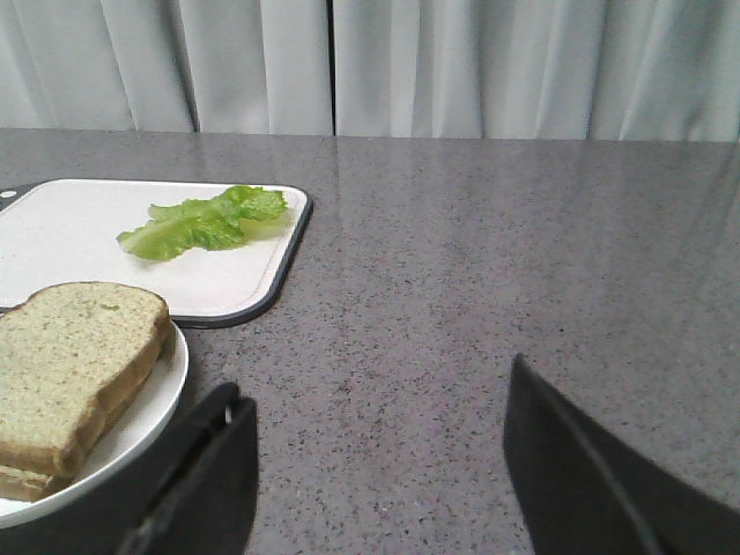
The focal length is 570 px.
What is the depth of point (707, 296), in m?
0.456
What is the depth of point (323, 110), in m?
0.776
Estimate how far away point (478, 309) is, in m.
0.443
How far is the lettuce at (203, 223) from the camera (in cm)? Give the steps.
Real size ≈ 15.0 cm
Edges: (119, 243), (286, 205)
Size in pixels = √((286 − 119)² + (243 − 205)²) = 171 px
Depth = focal length × real size / size in pixels = 570 × 15.0 / 171 = 50.0 cm
